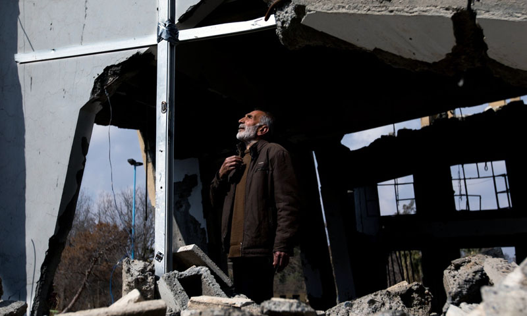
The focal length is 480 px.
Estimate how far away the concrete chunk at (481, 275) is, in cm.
247.5
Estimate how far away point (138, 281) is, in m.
3.314
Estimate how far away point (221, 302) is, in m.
2.662
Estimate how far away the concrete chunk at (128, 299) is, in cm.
243.4
